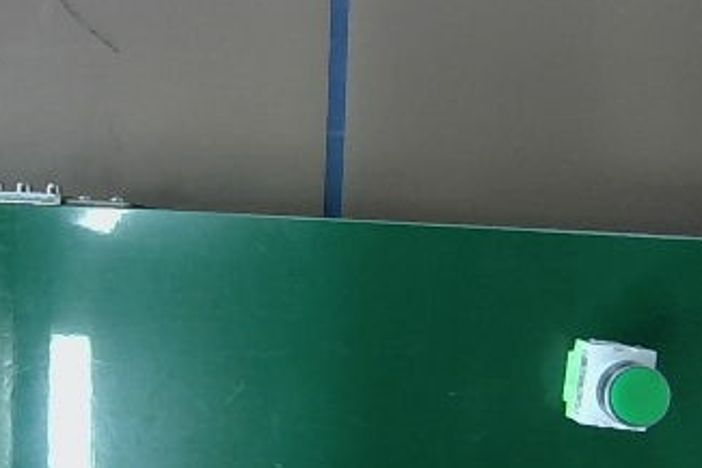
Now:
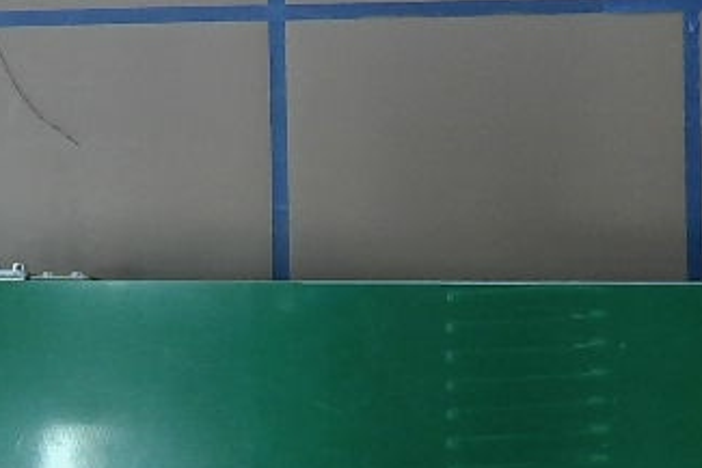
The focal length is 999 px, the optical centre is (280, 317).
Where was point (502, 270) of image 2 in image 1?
[571, 213]
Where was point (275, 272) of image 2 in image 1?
[326, 205]
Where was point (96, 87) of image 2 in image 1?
out of view
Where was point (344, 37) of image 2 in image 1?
out of view
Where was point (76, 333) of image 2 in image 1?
[115, 265]
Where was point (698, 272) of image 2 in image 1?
out of view
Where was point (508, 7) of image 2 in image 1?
out of view
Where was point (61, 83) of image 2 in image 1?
out of view
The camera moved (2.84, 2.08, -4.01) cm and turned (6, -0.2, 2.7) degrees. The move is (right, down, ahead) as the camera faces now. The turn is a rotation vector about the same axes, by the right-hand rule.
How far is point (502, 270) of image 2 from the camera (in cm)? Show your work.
Same point in image 1: (571, 213)
Lens distortion: small
Without the rotation = (571, 213) rotated by (-6, 0.2, -2.7) degrees = (570, 304)
Parallax in x = 570 - 502 = 68 px
Pixels from centre = 570 - 280 = 290 px
Depth = (focal length · move right - pixels from centre · move ahead) / parallax = (999 · 2.84 - 290 · (-4.01)) / 68 = (2837.16 - (-1162.9)) / 68 = 4000.06 / 68 = 58.8 cm
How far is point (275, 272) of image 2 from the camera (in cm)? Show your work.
Same point in image 1: (326, 205)
Lens distortion: small
Without the rotation = (326, 205) rotated by (-6, 0.2, -2.7) degrees = (326, 308)
Parallax in x = 326 - 275 = 51 px
Pixels from centre = 326 - 280 = 46 px
Depth = (focal length · move right - pixels from centre · move ahead) / parallax = (999 · 2.84 - 46 · (-4.01)) / 51 = (2837.16 - (-184.46)) / 51 = 3021.62 / 51 = 59.2 cm
